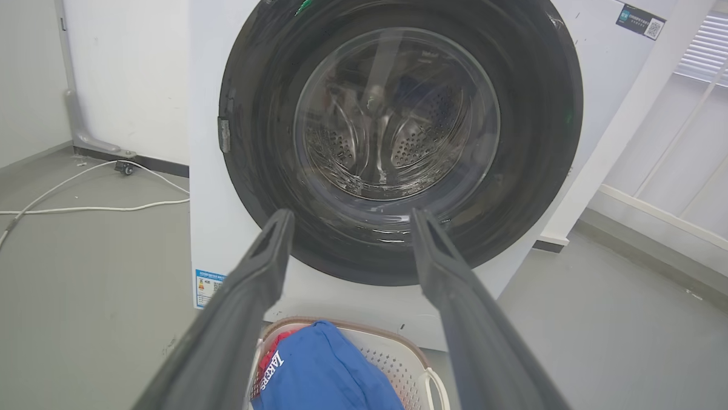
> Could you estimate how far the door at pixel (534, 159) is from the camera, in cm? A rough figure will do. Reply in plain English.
The depth of the door at pixel (534, 159) is 42 cm.
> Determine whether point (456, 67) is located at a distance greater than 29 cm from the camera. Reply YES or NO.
YES
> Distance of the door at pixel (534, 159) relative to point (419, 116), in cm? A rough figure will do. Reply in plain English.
The direct distance between point (419, 116) and the door at pixel (534, 159) works out to 18 cm.
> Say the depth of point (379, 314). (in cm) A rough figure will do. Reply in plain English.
The distance from the camera to point (379, 314) is 63 cm.
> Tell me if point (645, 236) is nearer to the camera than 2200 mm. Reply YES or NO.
YES
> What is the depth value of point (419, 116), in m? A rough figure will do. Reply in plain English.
Point (419, 116) appears at a camera distance of 0.47 m.
